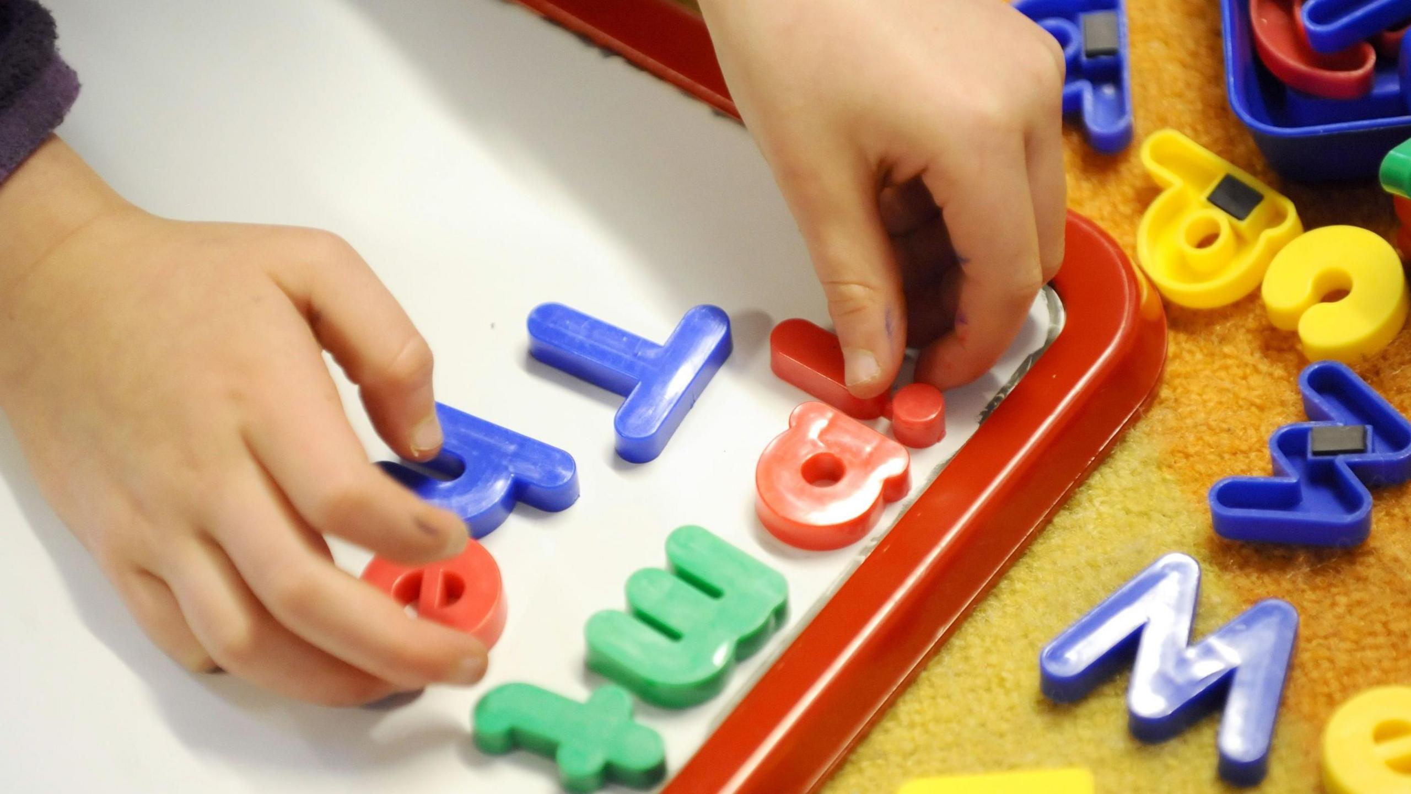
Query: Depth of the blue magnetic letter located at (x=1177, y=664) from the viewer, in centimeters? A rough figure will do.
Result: 32 centimetres
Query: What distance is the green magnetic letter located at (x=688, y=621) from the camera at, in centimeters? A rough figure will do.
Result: 33 centimetres
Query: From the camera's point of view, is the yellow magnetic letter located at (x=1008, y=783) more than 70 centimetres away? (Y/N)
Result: N
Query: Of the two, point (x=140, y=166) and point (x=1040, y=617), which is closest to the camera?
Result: point (x=1040, y=617)
